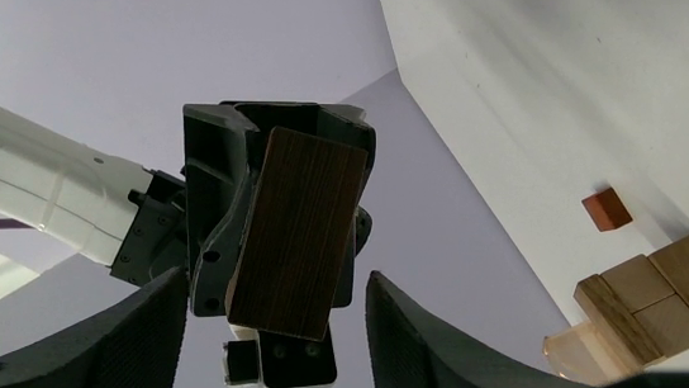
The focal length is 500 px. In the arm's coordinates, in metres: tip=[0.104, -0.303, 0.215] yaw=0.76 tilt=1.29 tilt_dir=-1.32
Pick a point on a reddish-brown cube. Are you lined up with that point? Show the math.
Reddish-brown cube: at (604, 207)
Where the gripper would land if it went straight down: (274, 276)
Gap right in the image ≈ 0.160 m
Gap up in the image ≈ -0.229 m (measured in the arm's xy plane; from this camera angle, the point appears above the landing spot)
Image right, in the arm's axes = (cos(yaw), sin(yaw)) = (cos(0.76), sin(0.76)) = (0.725, 0.689)
Image up, in the arm's axes = (-sin(yaw), cos(yaw)) = (-0.689, 0.725)
Move = gap right × image right + gap up × image up = 0.160 × (0.725, 0.689) + (-0.229) × (-0.689, 0.725) = (0.274, -0.056) m
Goal = tip + move = (0.104, -0.303) + (0.274, -0.056) = (0.378, -0.359) m
Distance to move = √(0.274² + (-0.056)²) = 0.280 m
Lined up (within 0.02 m)? 0.280 ≥ 0.02, so no
